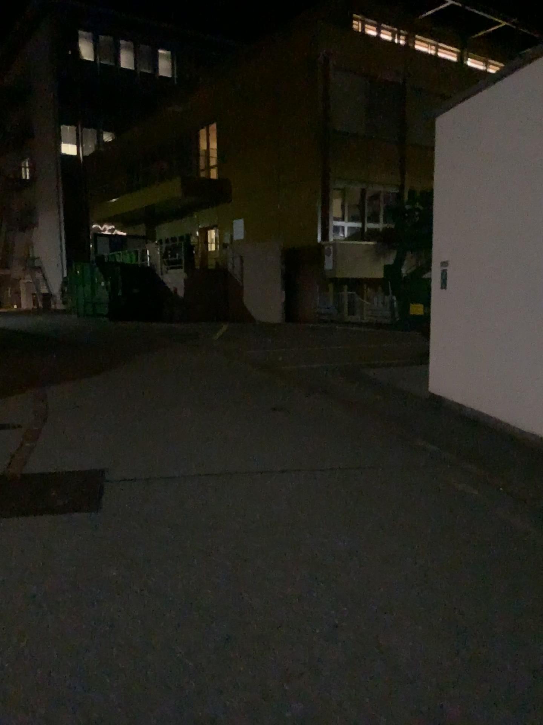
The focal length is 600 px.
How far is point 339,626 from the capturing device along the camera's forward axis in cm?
254

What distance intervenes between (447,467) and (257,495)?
1603mm

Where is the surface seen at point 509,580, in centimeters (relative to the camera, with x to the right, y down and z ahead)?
(119, 113, 299)

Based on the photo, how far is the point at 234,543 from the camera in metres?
3.29

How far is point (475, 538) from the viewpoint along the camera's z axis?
3463mm

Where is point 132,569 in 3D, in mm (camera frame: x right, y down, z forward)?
(-684, 1068, 2975)

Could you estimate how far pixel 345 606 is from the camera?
269cm

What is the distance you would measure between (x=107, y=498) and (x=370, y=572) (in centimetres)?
179

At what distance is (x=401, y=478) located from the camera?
14.4 feet

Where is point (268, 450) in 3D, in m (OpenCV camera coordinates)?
(-0.01, 0.79, 4.91)

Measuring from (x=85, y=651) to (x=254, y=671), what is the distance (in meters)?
0.67

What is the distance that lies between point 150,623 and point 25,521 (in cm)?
139

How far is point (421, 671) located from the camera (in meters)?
2.27

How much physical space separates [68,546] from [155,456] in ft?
5.06

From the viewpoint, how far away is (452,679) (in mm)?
2230

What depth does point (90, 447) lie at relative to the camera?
4.94 m

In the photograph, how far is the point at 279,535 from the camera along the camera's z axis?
3.42m
